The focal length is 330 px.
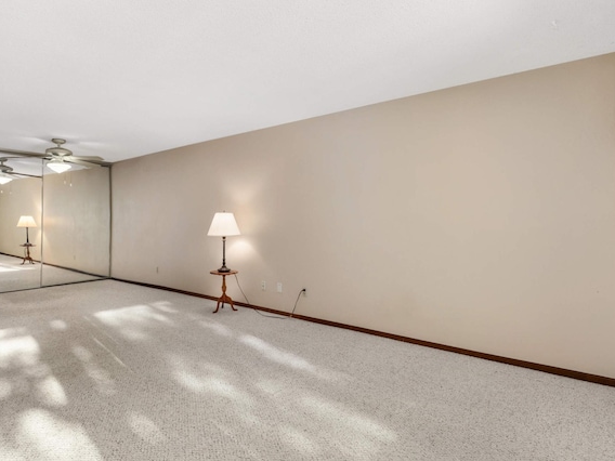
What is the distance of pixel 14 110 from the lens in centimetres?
355

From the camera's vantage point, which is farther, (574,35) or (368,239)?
(368,239)

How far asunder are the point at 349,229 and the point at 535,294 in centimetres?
173

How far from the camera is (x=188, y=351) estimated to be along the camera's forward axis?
116 inches

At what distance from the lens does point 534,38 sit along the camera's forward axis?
2.17 m

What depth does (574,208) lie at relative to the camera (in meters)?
2.43

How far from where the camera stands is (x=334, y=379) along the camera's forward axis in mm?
2424

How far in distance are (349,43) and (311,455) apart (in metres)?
2.45

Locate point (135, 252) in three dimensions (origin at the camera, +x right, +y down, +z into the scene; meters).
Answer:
(-3.10, 0.40, 6.09)

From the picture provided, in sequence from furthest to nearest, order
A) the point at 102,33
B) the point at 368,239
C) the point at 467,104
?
the point at 368,239 → the point at 467,104 → the point at 102,33

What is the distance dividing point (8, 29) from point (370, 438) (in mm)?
3194

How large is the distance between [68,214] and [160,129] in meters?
3.25

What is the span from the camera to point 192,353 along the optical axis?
2903mm

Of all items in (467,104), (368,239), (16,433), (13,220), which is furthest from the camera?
(13,220)

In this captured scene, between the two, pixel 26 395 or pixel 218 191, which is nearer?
pixel 26 395

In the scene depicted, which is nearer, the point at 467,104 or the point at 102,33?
the point at 102,33

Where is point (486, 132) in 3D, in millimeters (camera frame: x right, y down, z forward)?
(1503, -821, 2770)

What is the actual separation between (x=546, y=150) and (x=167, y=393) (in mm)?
3242

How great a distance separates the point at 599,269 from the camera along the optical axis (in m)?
2.35

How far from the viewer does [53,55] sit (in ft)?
7.89

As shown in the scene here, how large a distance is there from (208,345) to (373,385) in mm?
1560

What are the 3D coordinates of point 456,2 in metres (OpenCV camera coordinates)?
(0.82, -1.25, 1.82)

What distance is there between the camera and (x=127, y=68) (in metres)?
2.60
